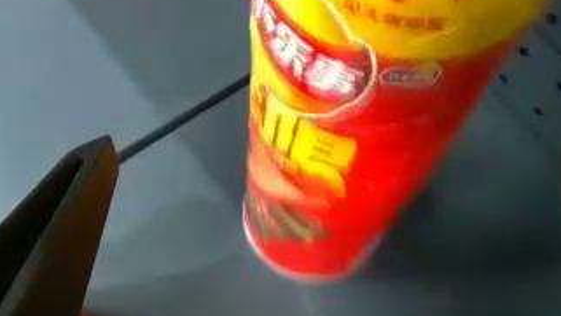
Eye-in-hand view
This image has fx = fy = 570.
Query: distance camera pixel [287, 201]
A. 0.314 m
B. 0.171 m
Result: B
Query: distance camera pixel [394, 44]
A. 0.093 m
B. 0.061 m
C. 0.142 m
Result: A
Query: distance camera pixel [163, 144]
A. 0.164 m
B. 0.287 m
Result: B
Query: distance camera pixel [549, 37]
A. 0.114 m
B. 0.177 m
C. 0.275 m
Result: C
Query: distance camera pixel [172, 159]
A. 0.544 m
B. 0.284 m
Result: B
Query: distance camera pixel [126, 6]
A. 0.325 m
B. 0.155 m
C. 0.074 m
Result: A
